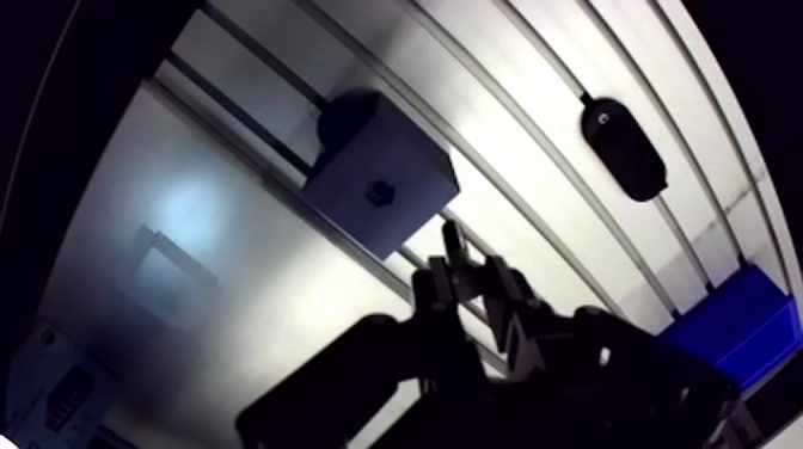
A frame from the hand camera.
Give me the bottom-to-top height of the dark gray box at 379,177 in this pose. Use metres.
0.068 m.
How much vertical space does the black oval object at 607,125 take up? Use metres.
0.021 m.
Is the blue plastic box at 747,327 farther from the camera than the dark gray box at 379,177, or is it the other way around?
The blue plastic box.
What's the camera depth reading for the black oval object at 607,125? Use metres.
0.326 m.
